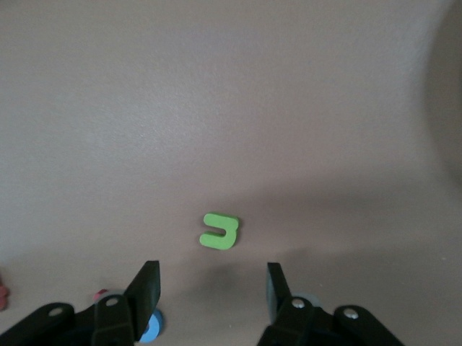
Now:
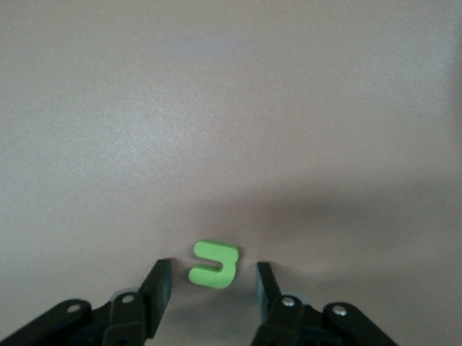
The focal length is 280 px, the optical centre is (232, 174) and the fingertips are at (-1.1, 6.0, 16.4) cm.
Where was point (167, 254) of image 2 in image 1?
[181, 224]
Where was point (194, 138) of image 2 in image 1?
[203, 131]
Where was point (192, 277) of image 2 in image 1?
[202, 241]
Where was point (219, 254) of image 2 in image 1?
[223, 223]
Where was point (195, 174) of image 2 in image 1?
[204, 160]
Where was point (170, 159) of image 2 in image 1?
[184, 148]
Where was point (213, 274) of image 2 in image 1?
[218, 239]
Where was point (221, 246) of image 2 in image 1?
[225, 217]
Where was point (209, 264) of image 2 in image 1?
[215, 231]
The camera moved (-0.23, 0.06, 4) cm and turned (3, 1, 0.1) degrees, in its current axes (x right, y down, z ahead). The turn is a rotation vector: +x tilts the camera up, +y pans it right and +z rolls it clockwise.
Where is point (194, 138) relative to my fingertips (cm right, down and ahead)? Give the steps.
Same point in image 1: (203, 131)
Lens distortion: small
Corrected for the turn = (203, 131) rotated by (-3, -1, -0.1) degrees = (198, 146)
Parallax in y = 146 - 138 = 8 px, too small to triangulate
Depth: about 15.7 cm
Right of the camera = (x - centre x) * depth / focal length = (194 - 232) * 15.7 / 280 = -2.1 cm
Down from the camera = (y - centre y) * depth / focal length = (138 - 174) * 15.7 / 280 = -2.0 cm
Offset = (right, down, depth) - fingertips = (-2.1, -2.0, 15.7) - (-1.1, 6.0, 16.4) = (-1.0, -8.0, -0.7) cm
Would closing now pinch that exact spot? no
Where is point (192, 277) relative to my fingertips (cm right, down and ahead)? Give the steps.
Same point in image 1: (202, 241)
Lens distortion: small
Corrected for the turn = (202, 241) rotated by (-3, -1, -0.1) degrees = (197, 257)
Parallax in y = 257 - 277 = -20 px
Pixels from centre = 257 - 174 = 83 px
Depth = (focal length * move down - pixels from centre * move ahead) / parallax = (280 * 0.06 - 83 * 4) / (-20) = (16.8 - 332) / (-20) = -315.2 / (-20) = 15.8 cm
Right of the camera = (x - centre x) * depth / focal length = (192 - 232) * 15.8 / 280 = -2.3 cm
Down from the camera = (y - centre y) * depth / focal length = (277 - 174) * 15.8 / 280 = 5.8 cm
Offset = (right, down, depth) - fingertips = (-2.3, 5.8, 15.8) - (-1.1, 6.0, 16.4) = (-1.2, -0.2, -0.6) cm
Would closing now pinch that exact spot? yes
